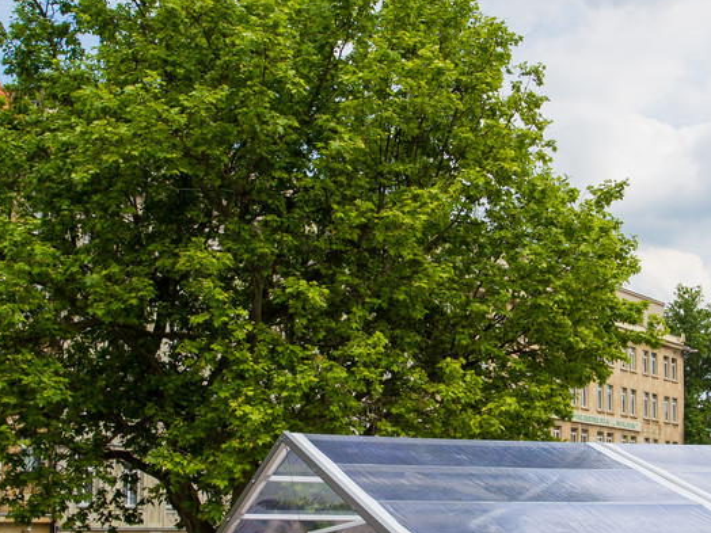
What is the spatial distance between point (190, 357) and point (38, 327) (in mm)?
2702

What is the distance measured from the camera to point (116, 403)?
2733 cm

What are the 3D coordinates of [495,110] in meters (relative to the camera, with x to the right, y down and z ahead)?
(2.86, -3.18, 28.14)

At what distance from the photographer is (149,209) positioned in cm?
2689

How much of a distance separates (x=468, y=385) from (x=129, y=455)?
702cm

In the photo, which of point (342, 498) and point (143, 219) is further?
point (143, 219)

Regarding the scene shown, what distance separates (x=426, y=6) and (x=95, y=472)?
446 inches

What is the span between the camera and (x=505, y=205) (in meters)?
27.8

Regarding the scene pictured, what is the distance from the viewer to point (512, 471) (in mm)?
18222

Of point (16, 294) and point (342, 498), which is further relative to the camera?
point (16, 294)

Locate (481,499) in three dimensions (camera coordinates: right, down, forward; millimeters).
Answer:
(1506, 2809, 16517)

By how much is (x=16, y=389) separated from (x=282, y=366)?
4.57 metres

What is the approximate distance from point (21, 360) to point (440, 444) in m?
8.84

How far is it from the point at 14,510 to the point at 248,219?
7.14m

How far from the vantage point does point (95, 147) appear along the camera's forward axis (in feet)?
80.3

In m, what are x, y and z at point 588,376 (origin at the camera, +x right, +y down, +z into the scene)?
(4.81, 2.27, 28.29)

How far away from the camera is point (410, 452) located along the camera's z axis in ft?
60.4

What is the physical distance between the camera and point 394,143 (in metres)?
27.4

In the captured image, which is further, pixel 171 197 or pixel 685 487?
pixel 171 197

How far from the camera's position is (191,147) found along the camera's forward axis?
2511cm

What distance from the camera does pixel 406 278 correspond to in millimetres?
26261
